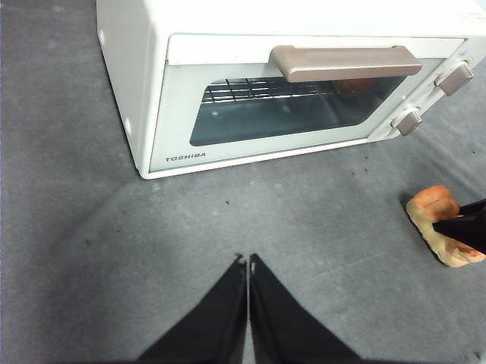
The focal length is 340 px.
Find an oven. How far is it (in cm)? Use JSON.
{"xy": [153, 84], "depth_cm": 23.7}
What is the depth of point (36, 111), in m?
0.37
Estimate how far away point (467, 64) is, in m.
0.38
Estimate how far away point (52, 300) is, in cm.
28.6
